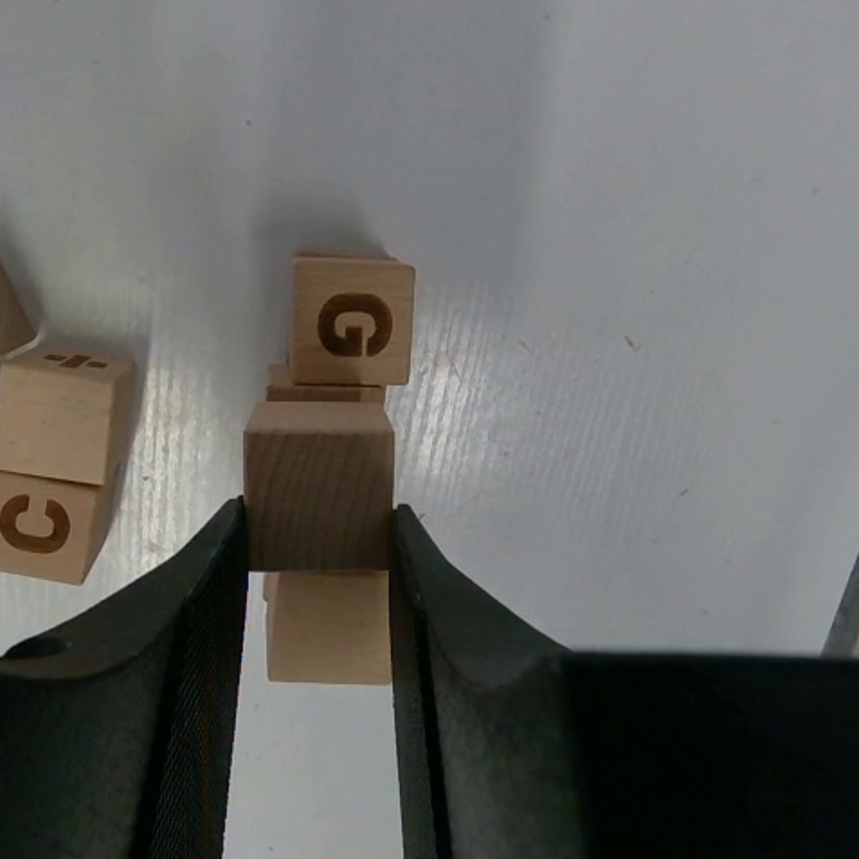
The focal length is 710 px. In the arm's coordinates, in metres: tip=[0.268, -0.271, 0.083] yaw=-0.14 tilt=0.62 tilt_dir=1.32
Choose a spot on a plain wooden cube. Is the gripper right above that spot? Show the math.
Plain wooden cube: pixel (319, 467)
Spot straight below the gripper: (320, 515)
Offset right in the image ≈ 0.000 m
Offset up in the image ≈ 0.010 m
Image right, in the arm's axes = (cos(yaw), sin(yaw)) = (cos(-0.14), sin(-0.14)) = (0.990, -0.140)
Image up, in the arm's axes = (-sin(yaw), cos(yaw)) = (0.140, 0.990)
Move = offset right * image right + offset up * image up = 0.000 * (0.990, -0.140) + 0.010 * (0.140, 0.990) = (0.001, 0.010) m
Target = tip + move = (0.268, -0.271) + (0.001, 0.010) = (0.269, -0.261) m
Distance to move = sqrt(0.001^2 + 0.010^2) = 0.010 m
Lined up (within 0.02 m)? 0.010 < 0.02, so yes
